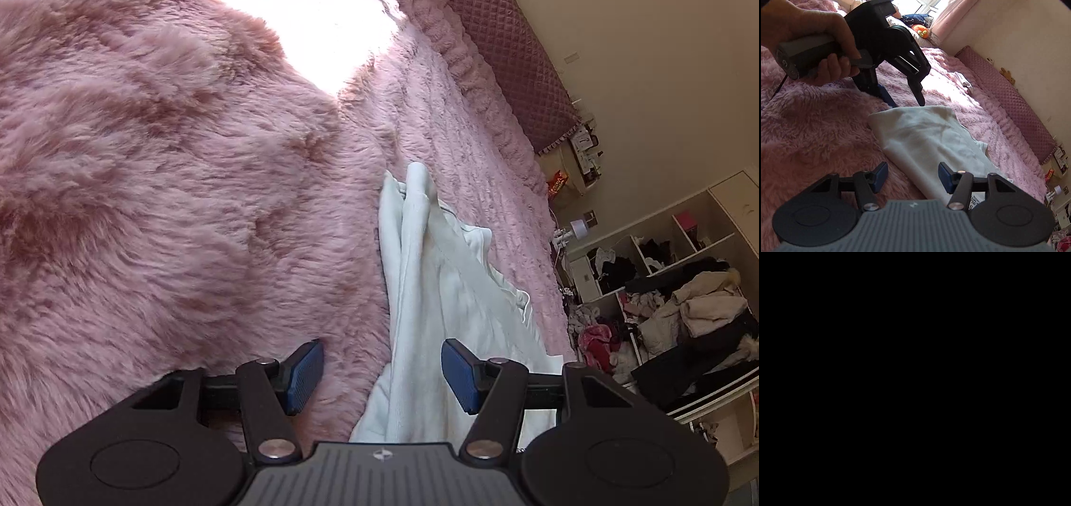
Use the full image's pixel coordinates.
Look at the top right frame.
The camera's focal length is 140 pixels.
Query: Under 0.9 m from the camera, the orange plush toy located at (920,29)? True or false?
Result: false
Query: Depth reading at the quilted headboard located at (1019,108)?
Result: 1.53 m
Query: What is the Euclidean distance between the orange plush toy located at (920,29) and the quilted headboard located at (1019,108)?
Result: 1.54 m
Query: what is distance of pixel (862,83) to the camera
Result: 0.22 m
